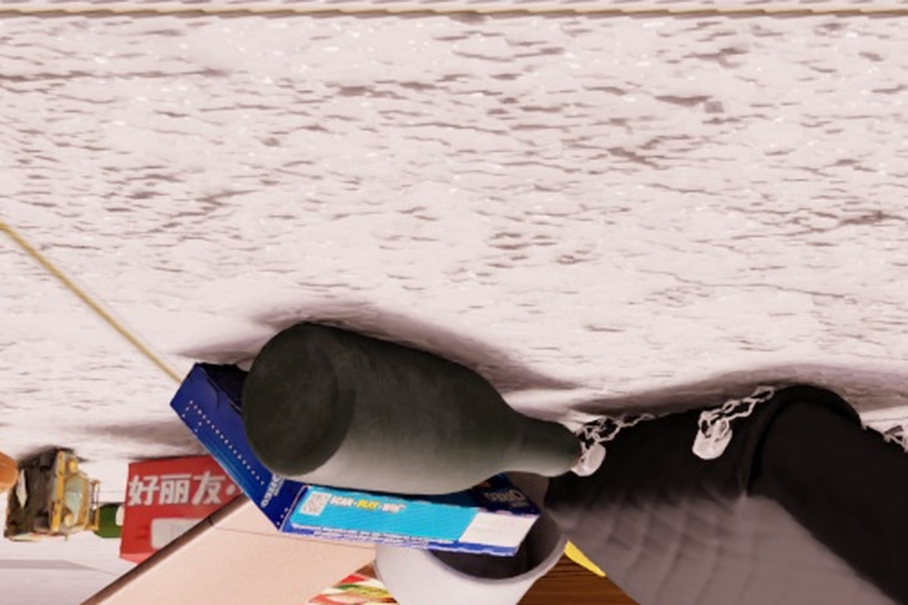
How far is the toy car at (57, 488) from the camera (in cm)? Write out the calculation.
Edges: (7, 501), (98, 500)
True span ≈ 5.3 cm
Span in pixels = √((98 - 7)² + (501 - 500)²) = 91 px
Focal length ≈ 1660 px
Depth = focal length · true span / span in pixels = 1660 · 5.3 / 91 = 96.7 cm
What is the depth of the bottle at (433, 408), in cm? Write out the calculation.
Edges: (244, 378), (579, 461)
True span ≈ 13.3 cm
Span in pixels = √((579 - 244)² + (461 - 378)²) = 345 px
Depth = focal length · true span / span in pixels = 1660 · 13.3 / 345 = 64.0 cm
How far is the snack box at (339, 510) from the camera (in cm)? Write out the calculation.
Edges: (170, 402), (520, 548)
True span ≈ 15.5 cm
Span in pixels = √((520 - 170)² + (548 - 402)²) = 379 px
Depth = focal length · true span / span in pixels = 1660 · 15.5 / 379 = 67.9 cm
